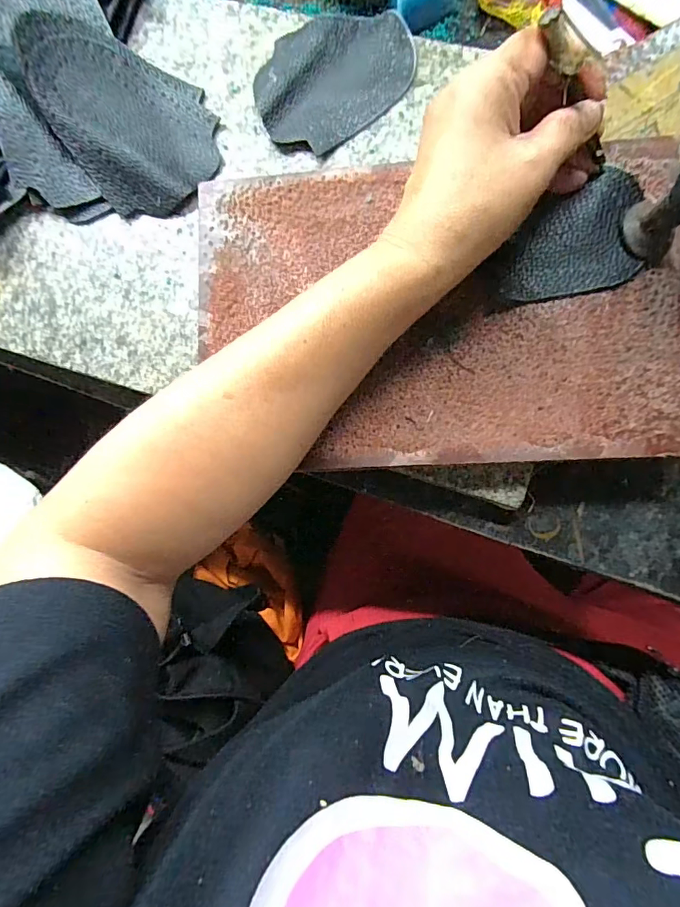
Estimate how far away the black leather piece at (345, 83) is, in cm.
30.5
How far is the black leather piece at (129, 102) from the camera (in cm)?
29.8
